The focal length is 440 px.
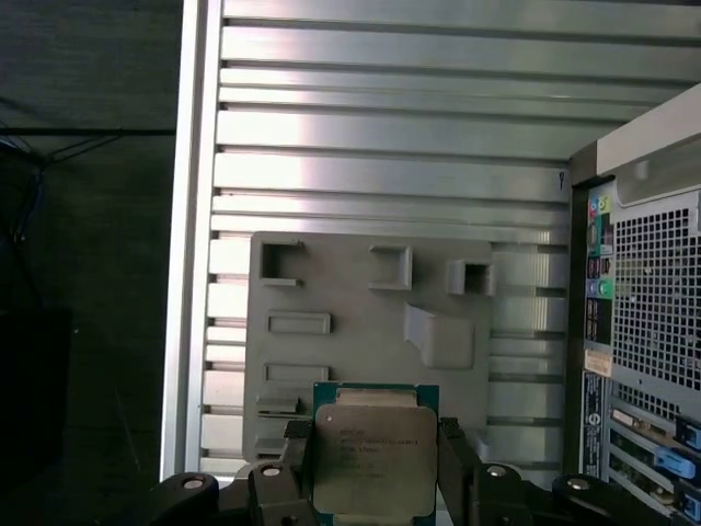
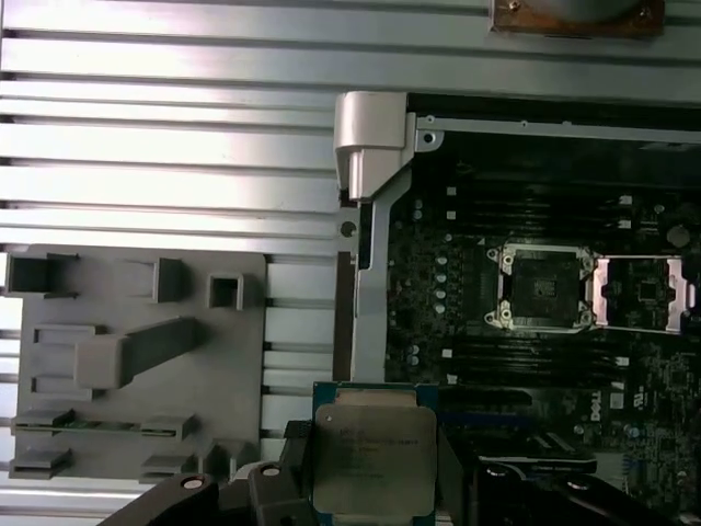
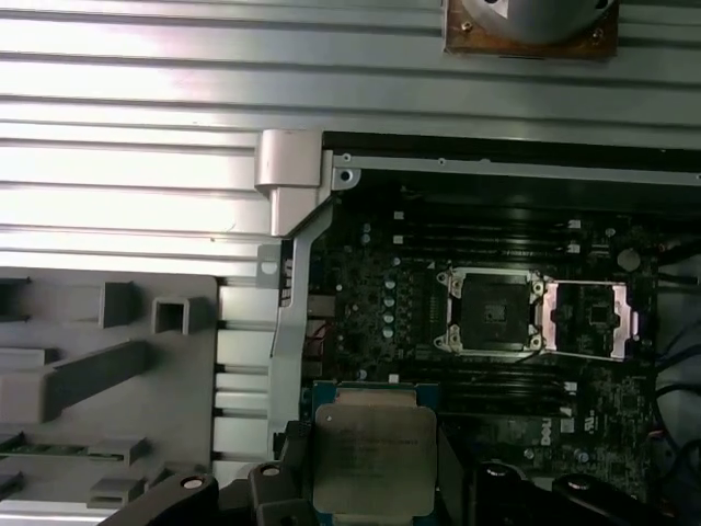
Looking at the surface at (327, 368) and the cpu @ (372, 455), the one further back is the surface at (327, 368).
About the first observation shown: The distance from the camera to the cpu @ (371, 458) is 0.15m.
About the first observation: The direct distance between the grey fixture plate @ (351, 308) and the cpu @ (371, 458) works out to 0.24m.
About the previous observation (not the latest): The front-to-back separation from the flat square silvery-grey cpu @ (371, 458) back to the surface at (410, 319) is 0.22m.
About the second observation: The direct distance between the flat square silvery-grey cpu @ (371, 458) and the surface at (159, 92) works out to 0.39m.
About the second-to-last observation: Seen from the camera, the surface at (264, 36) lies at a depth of 0.40m.
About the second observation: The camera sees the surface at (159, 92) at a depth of 0.40m.
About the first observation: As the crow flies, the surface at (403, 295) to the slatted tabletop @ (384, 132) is 0.15m.
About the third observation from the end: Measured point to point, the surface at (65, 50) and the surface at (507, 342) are 1.50m apart.
